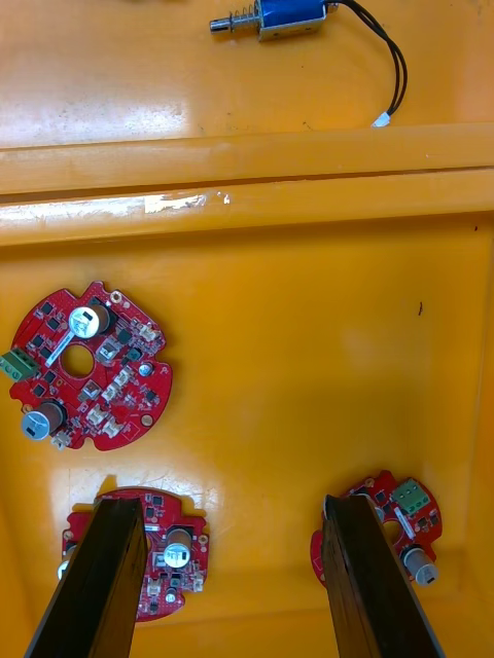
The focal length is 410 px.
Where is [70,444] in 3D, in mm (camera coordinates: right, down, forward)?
(-94, 71, 227)

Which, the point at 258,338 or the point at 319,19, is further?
the point at 258,338

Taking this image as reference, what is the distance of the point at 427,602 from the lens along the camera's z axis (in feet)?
0.920

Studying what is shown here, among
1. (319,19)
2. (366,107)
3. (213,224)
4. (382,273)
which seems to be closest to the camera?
(213,224)

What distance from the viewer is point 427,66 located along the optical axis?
0.646 ft

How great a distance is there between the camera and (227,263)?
217 millimetres

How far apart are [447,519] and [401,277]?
170mm

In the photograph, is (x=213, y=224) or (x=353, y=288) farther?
(x=353, y=288)

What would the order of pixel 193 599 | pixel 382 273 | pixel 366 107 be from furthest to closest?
pixel 193 599 > pixel 382 273 > pixel 366 107

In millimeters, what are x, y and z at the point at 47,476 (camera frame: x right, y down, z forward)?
(-116, 97, 247)

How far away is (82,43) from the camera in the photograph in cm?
18.9

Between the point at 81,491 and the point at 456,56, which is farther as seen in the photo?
the point at 81,491

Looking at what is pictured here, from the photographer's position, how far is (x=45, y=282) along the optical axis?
0.711 ft

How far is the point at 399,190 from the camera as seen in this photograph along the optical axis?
14.9 cm

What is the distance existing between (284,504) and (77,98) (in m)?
0.259

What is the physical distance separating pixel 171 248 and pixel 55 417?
111 millimetres

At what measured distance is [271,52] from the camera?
19.3cm

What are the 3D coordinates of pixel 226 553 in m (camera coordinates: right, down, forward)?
(-0.007, 0.156, 0.266)

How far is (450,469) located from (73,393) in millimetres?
236

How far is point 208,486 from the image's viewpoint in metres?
0.252

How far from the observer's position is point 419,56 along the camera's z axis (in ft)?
0.642

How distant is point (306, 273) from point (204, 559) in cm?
19.2

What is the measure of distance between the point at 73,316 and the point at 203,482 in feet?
0.428
